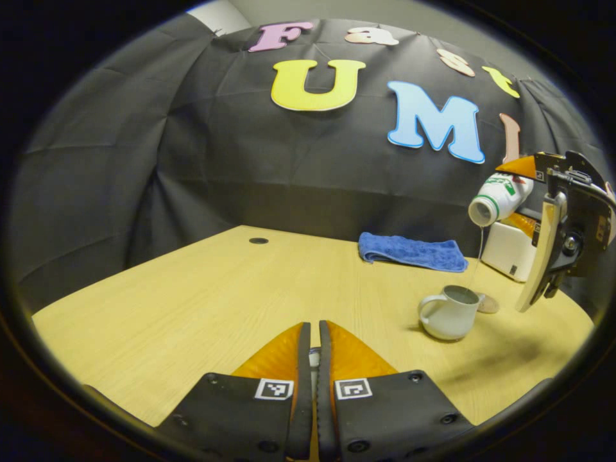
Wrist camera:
I'd like to know which is nearer the camera: pixel x=325, y=222 or pixel x=269, y=246.
=> pixel x=269, y=246
As seen in the photo, which lies farther from the camera: pixel x=242, y=258 or pixel x=205, y=222?
=> pixel x=205, y=222
How far is pixel x=464, y=282 from pixel x=325, y=222?
=> 49.9 centimeters
Quick one: pixel x=464, y=282 or pixel x=439, y=203, which is farther out from the camera?
=> pixel x=439, y=203
What is the true 3D distance from pixel x=299, y=271 to pixel x=439, y=203?
=> 54.6 centimeters
how far away is pixel x=269, y=246 from pixel x=242, y=258
=> 12.0 centimeters
What's the distance from my viewpoint to pixel x=299, y=271?
=> 44.6 centimeters
